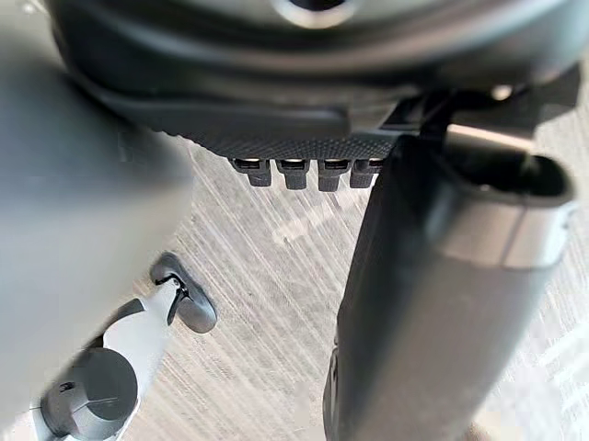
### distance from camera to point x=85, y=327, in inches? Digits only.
4.1

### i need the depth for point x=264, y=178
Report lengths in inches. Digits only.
5.0

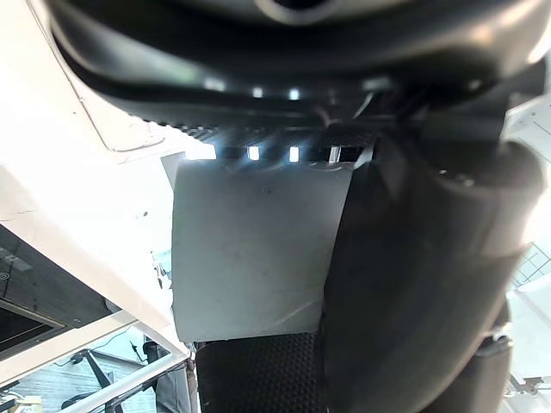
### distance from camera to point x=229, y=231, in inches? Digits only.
2.9

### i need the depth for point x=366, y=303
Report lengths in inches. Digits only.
2.2

